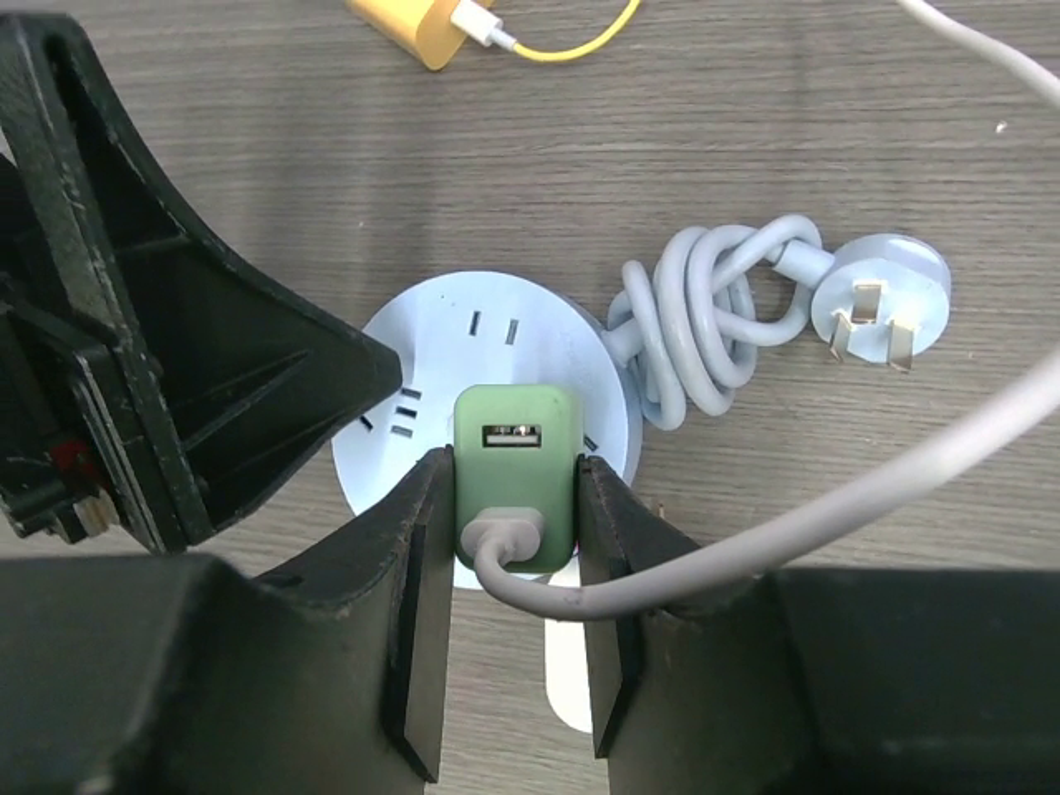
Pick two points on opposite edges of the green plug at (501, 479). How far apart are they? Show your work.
Real size ≈ 2.5 cm
Edge pixels: (456, 479), (575, 479)
Apparent size = 575 − 456 = 119 px
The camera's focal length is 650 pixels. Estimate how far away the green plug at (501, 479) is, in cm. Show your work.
Distance = focal length × real size / apparent size = 650 × 2.5 / 119 = 13.7 cm
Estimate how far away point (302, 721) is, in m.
0.055
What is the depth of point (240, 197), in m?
0.259
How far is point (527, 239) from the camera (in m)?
0.234
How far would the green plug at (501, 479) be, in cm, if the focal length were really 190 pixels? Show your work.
Distance = focal length × real size / apparent size = 190 × 2.5 / 119 = 4.0 cm
